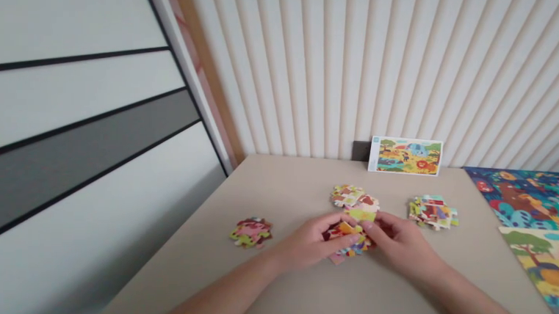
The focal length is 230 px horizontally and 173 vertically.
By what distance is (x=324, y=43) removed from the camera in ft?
1.296

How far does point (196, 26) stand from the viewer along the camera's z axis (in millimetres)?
455

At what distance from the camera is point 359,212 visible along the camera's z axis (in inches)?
14.20

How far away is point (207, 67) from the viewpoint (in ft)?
1.691

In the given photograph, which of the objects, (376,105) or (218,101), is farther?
(218,101)

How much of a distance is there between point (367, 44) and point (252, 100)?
0.300 m

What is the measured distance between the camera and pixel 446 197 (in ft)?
1.421

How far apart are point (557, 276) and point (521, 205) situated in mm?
174

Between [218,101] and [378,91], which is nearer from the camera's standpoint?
[378,91]

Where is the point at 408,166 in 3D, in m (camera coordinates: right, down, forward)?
(0.312, 0.038, 0.510)

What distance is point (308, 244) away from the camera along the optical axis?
0.336 meters

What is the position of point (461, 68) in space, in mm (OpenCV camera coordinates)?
(339, -223, 338)

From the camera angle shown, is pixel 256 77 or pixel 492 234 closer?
pixel 492 234

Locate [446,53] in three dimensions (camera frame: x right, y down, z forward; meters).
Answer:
(0.300, -0.252, 0.328)

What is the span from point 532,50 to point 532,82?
0.083 meters

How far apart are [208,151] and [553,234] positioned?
787mm

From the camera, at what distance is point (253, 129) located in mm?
620

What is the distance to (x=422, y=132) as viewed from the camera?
471mm

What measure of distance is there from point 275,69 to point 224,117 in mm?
213

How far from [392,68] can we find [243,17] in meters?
0.296

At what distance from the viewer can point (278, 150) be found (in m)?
0.652
